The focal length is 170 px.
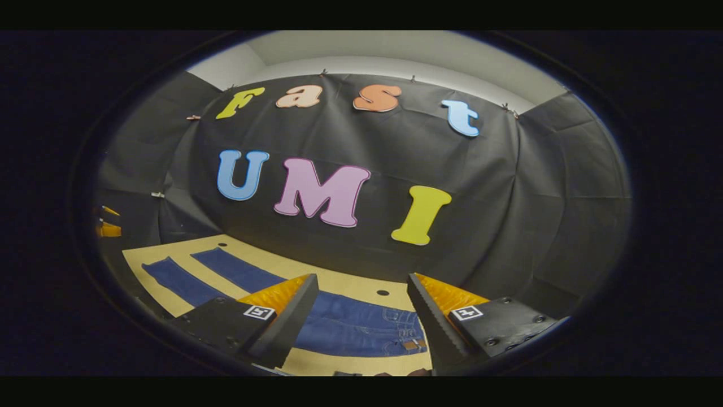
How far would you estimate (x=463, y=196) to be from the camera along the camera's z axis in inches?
24.41

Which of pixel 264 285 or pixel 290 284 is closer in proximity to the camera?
pixel 290 284

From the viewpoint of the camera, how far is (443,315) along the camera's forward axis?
72mm

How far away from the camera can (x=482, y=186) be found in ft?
1.944

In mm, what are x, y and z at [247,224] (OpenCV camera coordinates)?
(-617, 43, 765)

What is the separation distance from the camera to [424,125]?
0.568 meters

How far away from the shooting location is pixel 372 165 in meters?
0.638

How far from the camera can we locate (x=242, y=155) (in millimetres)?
647

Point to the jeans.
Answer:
[349, 328]

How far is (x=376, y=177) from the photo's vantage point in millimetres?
648

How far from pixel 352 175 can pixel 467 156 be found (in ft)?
1.662

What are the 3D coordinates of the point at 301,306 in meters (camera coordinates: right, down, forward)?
(-0.041, 0.070, 0.096)

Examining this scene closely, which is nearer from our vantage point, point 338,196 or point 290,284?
point 290,284

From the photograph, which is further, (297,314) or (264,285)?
(264,285)

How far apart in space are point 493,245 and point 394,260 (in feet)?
1.736

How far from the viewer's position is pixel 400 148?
1.995ft

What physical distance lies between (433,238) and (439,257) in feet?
0.378

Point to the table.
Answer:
(169, 299)

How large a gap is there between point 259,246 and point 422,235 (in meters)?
0.831
